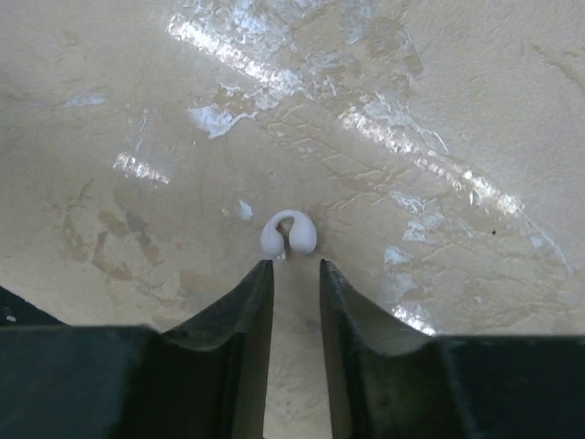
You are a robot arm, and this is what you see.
Input: Depth to point column 26, row 295, please.
Output: 20 cm
Input: Say how far point column 134, row 247 is from the wireless bluetooth earbuds at column 291, row 219.
Output: 9 cm
Input: From the camera's point of view, is point column 512, row 165 more than 31 cm away? Write 1 for yes and 0 for no.
Output: 0
Input: Tell me how far into the scene the wireless bluetooth earbuds at column 291, row 219 sits, measured from the camera.
Output: 18 cm
Input: 17 cm — is point column 247, row 294 closer than that to the camera? Write 1 for yes and 0 for no.
Output: 1
Input: Which is farther from the spot the photo was taken from, point column 134, row 247 or point column 465, row 140?
Output: point column 134, row 247
Input: what's the real distance point column 293, row 267 to point column 141, row 254
Output: 8 cm
